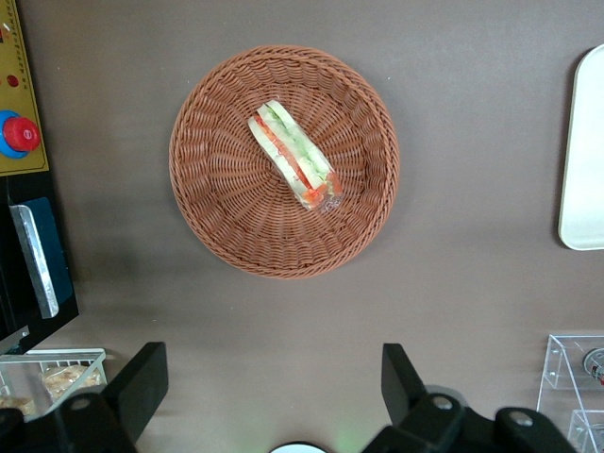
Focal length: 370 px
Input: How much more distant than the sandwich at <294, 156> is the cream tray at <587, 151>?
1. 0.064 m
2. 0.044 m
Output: 1
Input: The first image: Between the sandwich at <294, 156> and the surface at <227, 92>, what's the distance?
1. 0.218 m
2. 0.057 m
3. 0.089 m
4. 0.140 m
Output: 4
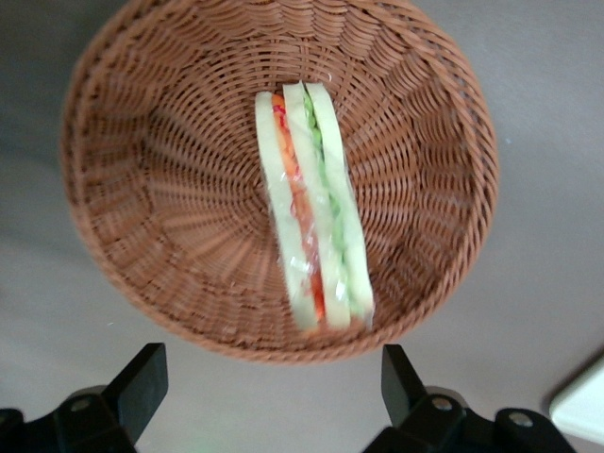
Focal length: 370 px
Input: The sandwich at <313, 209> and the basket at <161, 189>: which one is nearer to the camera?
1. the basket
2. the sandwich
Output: 2
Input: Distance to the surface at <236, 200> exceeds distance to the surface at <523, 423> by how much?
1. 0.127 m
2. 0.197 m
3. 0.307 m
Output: 2
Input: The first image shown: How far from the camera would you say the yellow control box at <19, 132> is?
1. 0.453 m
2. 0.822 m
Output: 1
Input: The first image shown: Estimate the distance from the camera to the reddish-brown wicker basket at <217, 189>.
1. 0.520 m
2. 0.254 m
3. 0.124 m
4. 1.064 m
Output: 1
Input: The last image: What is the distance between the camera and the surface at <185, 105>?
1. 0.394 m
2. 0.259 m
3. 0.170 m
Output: 2
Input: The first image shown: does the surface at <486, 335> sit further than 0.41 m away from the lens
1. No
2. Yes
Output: 2
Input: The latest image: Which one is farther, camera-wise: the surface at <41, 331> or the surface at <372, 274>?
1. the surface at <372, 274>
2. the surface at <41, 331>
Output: 2
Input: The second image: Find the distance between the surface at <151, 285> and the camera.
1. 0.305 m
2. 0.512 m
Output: 1
